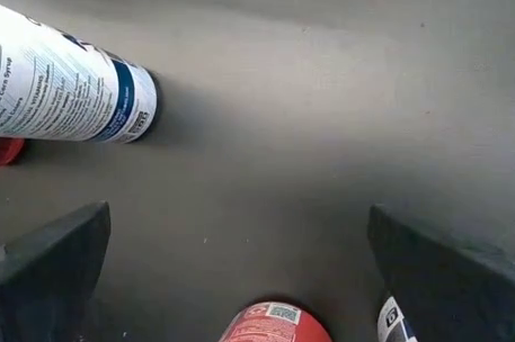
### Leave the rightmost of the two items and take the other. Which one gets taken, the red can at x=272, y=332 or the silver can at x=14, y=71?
the silver can

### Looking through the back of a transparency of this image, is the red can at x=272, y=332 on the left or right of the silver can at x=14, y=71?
left

